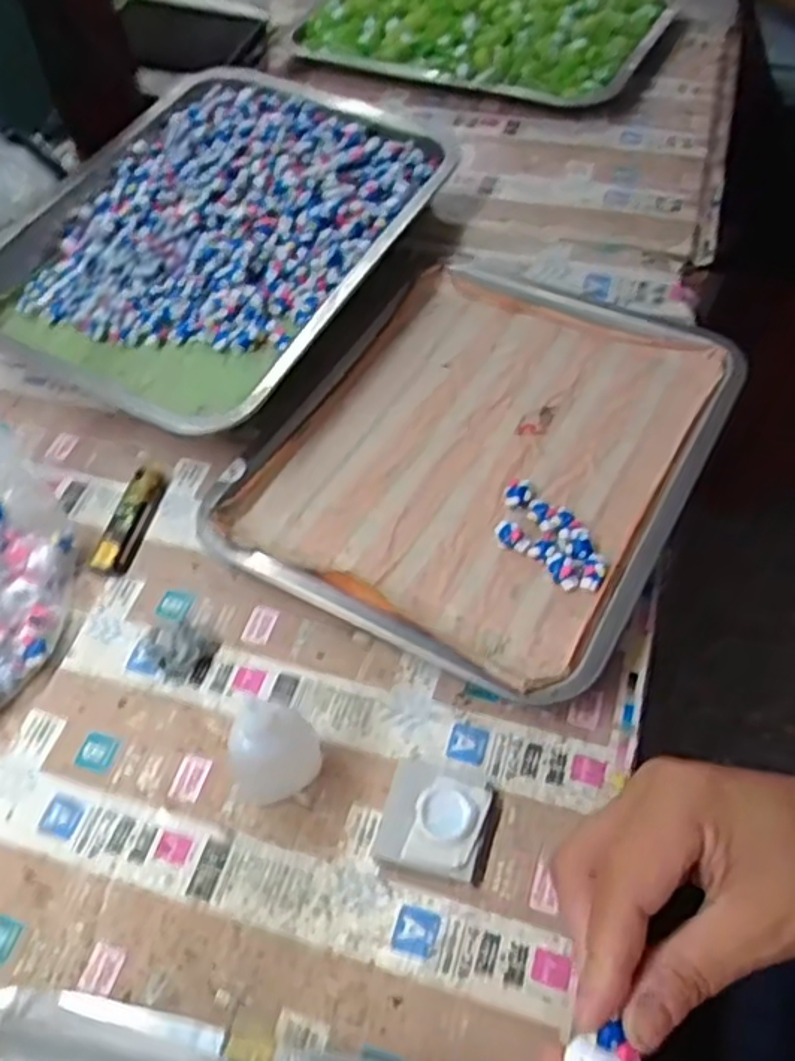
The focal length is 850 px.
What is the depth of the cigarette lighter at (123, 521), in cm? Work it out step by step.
Endpoints: (156, 468), (103, 575)
Physical size ≈ 7.7 cm
Size in the image = √((156 - 103)² + (575 - 468)²) = 119 px
Distance = focal length × physical size / size in the image = 850 × 7.7 / 119 = 55.0 cm
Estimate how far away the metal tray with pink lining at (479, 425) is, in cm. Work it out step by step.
Endpoints: (223, 473), (608, 657)
Physical size ≈ 28.0 cm
Size in the image = √((608 - 223)² + (657 - 473)²) = 427 px
Distance = focal length × physical size / size in the image = 850 × 28.0 / 427 = 55.7 cm
